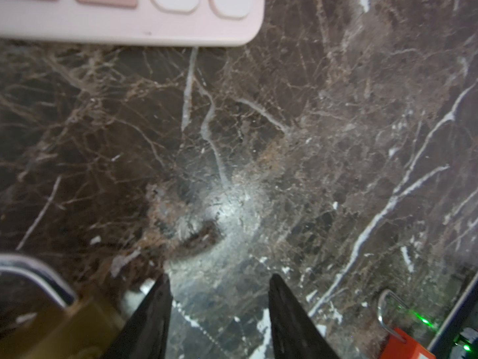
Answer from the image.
Determine how far the end effector tips are from the brass padlock located at (73, 330).
52 millimetres
